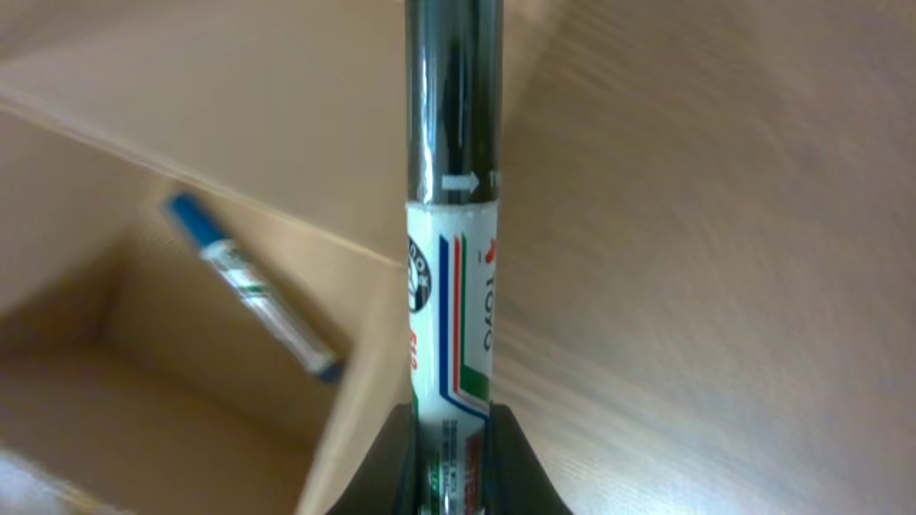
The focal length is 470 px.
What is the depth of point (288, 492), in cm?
22.2
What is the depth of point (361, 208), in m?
0.16
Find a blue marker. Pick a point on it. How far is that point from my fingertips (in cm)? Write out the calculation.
Where the fingertips would meet: at (452, 426), depth ≈ 9.5 cm
Blue marker: at (221, 252), depth ≈ 26.4 cm
Forward = object depth - fingertip depth = 26.4 - 9.5 = 16.9 cm
Right of the fingertips ≈ -13.3 cm
Down from the fingertips ≈ -3.7 cm
Straight-line distance = √(forward² + right² + down²) = √(16.9² + (-13.3)² + (-3.7)²) = 21.8 cm
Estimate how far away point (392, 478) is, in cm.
6.4
